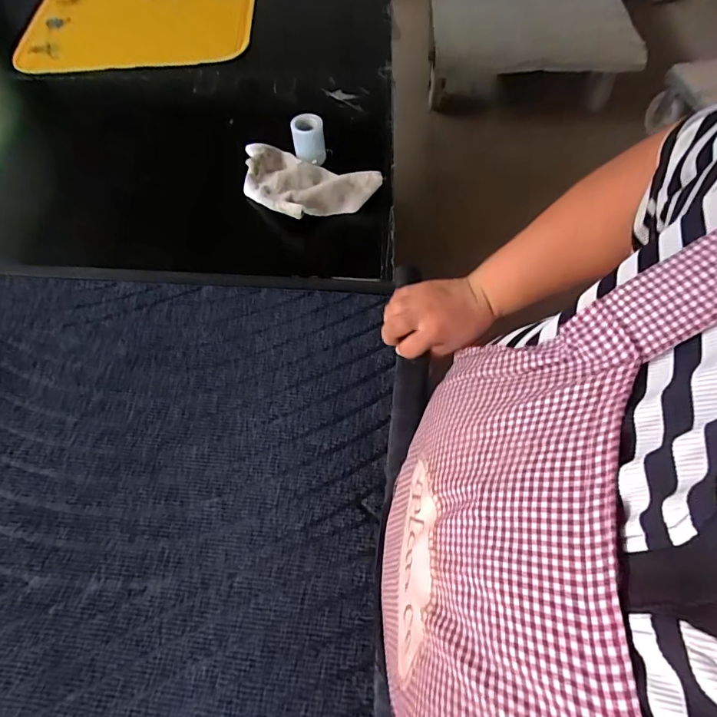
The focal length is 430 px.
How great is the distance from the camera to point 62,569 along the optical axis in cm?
44.4

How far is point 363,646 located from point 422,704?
233mm

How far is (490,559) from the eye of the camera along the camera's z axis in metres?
0.189

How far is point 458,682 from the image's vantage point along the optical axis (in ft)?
0.596

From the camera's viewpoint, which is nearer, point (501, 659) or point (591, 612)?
point (591, 612)

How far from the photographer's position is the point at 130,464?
495 mm

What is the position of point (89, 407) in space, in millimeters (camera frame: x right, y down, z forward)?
(-333, 60, 531)

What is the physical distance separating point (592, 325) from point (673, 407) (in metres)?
0.053

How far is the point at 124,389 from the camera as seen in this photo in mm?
540

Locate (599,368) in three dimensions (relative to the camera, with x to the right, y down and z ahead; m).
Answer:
(0.111, 0.004, 0.199)

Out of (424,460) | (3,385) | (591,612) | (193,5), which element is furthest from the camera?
(193,5)

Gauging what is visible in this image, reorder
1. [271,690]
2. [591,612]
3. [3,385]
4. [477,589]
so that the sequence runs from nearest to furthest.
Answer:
1. [591,612]
2. [477,589]
3. [271,690]
4. [3,385]

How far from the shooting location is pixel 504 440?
0.218 meters

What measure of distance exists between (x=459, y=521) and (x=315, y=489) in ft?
0.890

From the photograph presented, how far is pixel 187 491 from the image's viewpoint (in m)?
0.474

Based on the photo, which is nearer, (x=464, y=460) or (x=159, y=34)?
(x=464, y=460)

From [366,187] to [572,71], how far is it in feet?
7.123

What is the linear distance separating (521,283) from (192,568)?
45.5 centimetres

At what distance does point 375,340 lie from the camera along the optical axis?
55.9cm

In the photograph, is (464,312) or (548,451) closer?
(548,451)

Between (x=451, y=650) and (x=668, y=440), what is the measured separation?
0.128 meters

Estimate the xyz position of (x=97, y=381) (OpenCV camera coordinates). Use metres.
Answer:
(-0.333, 0.030, 0.547)

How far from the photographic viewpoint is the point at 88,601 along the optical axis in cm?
43.0
